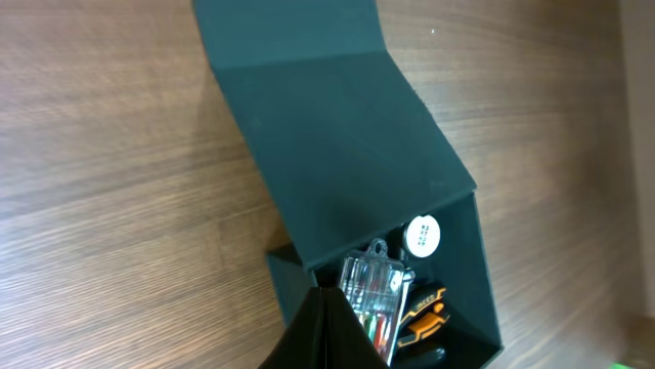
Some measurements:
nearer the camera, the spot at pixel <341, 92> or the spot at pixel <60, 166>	the spot at pixel <60, 166>
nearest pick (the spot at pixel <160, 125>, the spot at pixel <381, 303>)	the spot at pixel <160, 125>
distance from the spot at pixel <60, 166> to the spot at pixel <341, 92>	231 millimetres
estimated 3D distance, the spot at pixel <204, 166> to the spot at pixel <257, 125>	57 millimetres
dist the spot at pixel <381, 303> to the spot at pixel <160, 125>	251 millimetres
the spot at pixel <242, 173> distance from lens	293 millimetres
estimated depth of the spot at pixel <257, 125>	270 millimetres
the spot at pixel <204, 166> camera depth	277 millimetres
